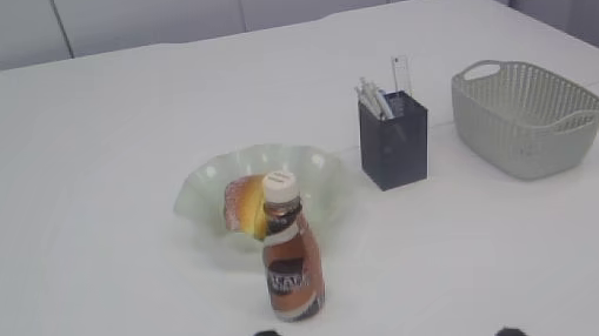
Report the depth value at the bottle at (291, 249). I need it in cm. 54.6
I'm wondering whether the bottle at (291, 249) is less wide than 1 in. no
